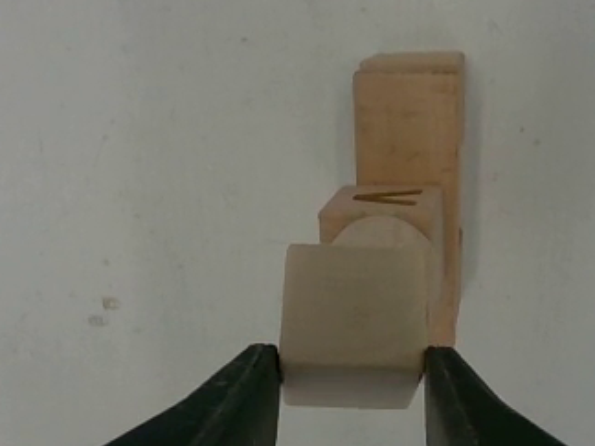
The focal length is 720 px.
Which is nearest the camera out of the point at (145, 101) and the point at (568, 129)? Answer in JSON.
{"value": "point at (568, 129)"}
